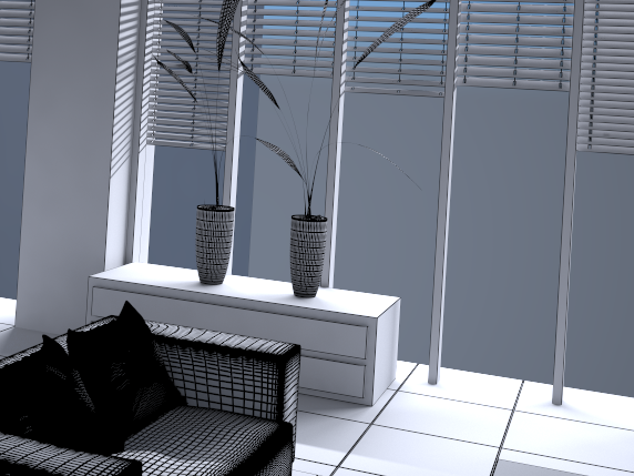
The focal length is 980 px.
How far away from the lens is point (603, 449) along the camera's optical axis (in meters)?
4.87

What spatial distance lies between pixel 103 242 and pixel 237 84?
125cm

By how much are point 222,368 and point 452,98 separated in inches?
89.6

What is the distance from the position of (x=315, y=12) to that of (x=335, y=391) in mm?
2174

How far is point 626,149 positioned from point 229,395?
2.67m

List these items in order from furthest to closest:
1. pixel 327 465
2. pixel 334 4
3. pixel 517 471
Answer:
pixel 334 4 → pixel 327 465 → pixel 517 471

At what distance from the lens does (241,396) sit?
395cm

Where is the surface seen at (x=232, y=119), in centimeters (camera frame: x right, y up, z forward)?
(-51, 71, 584)

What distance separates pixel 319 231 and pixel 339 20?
4.04 ft

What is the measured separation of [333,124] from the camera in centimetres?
566

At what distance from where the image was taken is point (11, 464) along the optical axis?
2.63m

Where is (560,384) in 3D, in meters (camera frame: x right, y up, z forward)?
(1.28, -0.75, 5.49)

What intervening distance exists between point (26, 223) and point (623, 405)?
3.59 metres

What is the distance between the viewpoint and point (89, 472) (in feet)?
8.63

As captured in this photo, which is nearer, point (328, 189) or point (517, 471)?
point (517, 471)

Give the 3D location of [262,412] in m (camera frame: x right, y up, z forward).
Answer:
(-0.22, -0.66, 3.93)

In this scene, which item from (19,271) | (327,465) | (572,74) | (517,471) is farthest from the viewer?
(19,271)

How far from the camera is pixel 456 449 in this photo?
4.69 metres

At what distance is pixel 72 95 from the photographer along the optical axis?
5.83m

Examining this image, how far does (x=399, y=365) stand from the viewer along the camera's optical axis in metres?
6.00

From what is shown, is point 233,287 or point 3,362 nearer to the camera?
point 3,362

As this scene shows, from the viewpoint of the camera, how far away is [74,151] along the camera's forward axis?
5.87m

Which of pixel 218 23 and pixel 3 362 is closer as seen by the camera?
pixel 3 362
